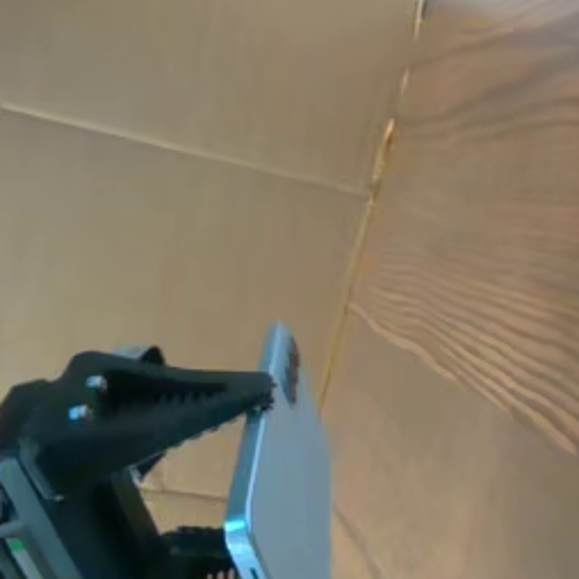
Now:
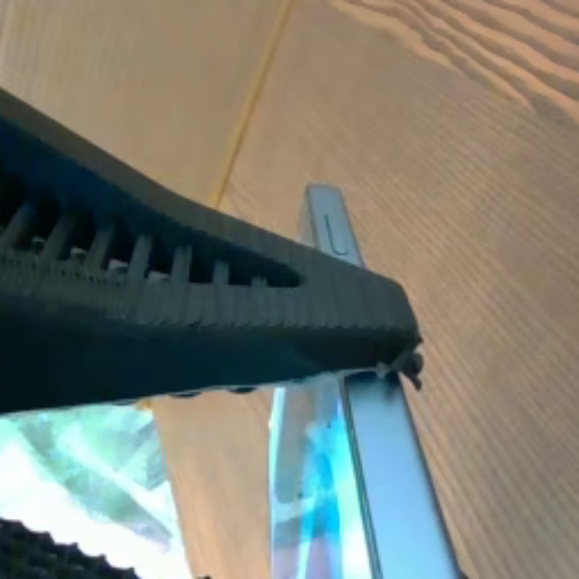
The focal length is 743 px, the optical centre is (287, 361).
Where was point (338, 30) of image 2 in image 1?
[378, 348]
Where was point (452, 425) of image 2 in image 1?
out of view
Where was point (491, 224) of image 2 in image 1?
[497, 495]
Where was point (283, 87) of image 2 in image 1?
[343, 387]
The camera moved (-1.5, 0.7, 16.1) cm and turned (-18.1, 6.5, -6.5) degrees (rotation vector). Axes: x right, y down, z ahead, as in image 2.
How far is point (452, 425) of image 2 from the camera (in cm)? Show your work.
Match in image 1: out of view, so can't triangulate
Depth by eye: about 35.3 cm
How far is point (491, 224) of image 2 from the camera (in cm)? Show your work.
Match in image 1: (497, 495)
Lens distortion: small
Corrected for the turn = (497, 495) rotated by (18.1, -6.5, 6.5) degrees = (404, 276)
Parallax in x = 404 - 491 = -87 px
Pixels from centre = 404 - 287 = 117 px
Depth = (focal length * move right - pixels from centre * move ahead) / parallax = (743 * (-1.5) - 117 * 16.1) / (-87) = (-1114.5 - 1883.7) / (-87) = -2998.2 / (-87) = 34.5 cm
